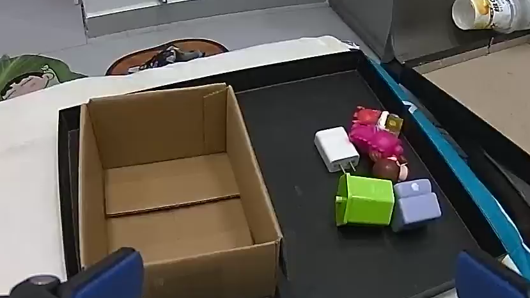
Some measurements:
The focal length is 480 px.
Tapping the green block near (364,201) on its left edge sends it which way, toward the centre or away from the centre of the image? -> away from the centre
Suppose the photo fades out column by column, beginning on the right. Is the green block near (364,201) gone before the middle of the picture? -> yes
